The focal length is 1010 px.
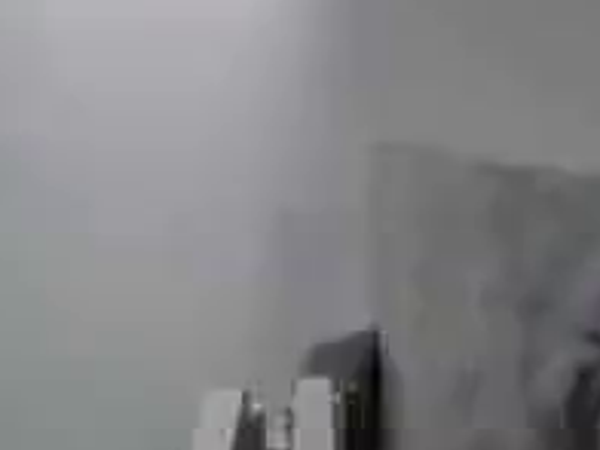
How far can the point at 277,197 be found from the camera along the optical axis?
10.28 inches

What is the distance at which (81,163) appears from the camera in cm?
26.7

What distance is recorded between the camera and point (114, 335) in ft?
0.714

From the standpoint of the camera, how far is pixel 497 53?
1.124 feet

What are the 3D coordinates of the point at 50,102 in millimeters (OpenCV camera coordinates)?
(-68, -34, 289)

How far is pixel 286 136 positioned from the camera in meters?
0.287

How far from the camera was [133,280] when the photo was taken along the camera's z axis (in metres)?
0.232

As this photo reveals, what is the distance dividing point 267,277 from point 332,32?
0.438 feet

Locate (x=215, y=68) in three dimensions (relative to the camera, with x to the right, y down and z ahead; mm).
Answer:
(-25, -49, 316)

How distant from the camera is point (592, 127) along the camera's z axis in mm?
306

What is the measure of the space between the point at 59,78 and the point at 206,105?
0.142ft

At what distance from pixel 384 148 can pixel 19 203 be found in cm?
9.6

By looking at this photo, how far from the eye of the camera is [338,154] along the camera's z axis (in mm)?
281

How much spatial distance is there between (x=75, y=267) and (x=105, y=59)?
10.1cm

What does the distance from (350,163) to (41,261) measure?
0.281 ft

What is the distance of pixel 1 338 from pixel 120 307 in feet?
0.079

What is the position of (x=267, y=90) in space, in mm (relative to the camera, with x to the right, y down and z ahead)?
(-9, -41, 307)

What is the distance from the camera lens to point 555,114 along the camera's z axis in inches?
12.25
